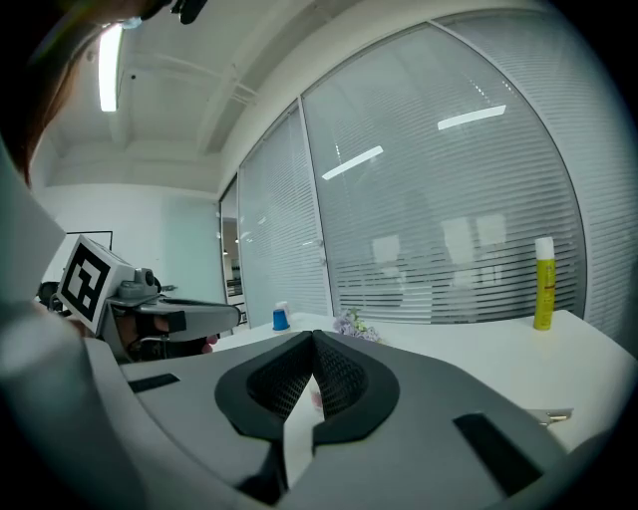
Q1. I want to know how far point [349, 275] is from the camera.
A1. 25.7 inches.

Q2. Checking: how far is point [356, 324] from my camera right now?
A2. 15.3 inches.

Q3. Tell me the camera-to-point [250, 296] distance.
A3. 50.6 inches.

